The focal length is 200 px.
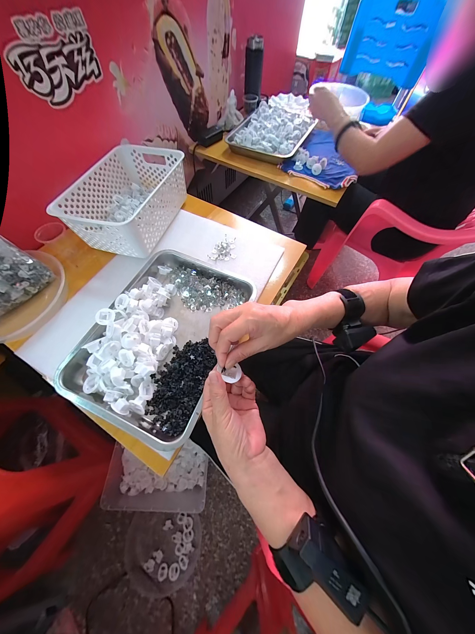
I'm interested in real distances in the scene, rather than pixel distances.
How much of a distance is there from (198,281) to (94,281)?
10.11 inches

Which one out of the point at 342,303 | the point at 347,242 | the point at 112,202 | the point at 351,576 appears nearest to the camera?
the point at 351,576

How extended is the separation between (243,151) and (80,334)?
75.3cm

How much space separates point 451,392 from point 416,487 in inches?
3.24

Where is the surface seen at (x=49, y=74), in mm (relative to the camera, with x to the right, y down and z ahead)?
(-389, -503, 413)

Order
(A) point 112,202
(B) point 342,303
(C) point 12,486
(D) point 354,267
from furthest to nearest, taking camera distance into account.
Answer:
(D) point 354,267
(A) point 112,202
(C) point 12,486
(B) point 342,303

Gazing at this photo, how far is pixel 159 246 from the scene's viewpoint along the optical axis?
53.4 cm

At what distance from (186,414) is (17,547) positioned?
915mm

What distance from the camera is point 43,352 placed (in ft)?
1.332

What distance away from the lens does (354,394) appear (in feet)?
0.800

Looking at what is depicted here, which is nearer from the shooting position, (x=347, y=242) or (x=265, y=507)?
(x=265, y=507)

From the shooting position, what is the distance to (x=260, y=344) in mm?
260

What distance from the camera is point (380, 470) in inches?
7.19

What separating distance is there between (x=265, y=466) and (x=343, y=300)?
263 mm

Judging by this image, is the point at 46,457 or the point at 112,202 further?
the point at 46,457

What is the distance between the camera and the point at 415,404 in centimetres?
18.9

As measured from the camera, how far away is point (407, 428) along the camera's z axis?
18.4 cm

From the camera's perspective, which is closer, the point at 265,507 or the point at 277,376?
the point at 265,507

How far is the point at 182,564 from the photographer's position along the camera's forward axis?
648mm

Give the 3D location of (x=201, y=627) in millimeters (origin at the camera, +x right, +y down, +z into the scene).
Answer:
(-108, 930, 598)

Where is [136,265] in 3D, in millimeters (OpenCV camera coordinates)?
(-259, -131, 510)

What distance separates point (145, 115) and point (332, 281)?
3.287 feet

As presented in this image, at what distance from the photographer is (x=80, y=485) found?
1.801ft
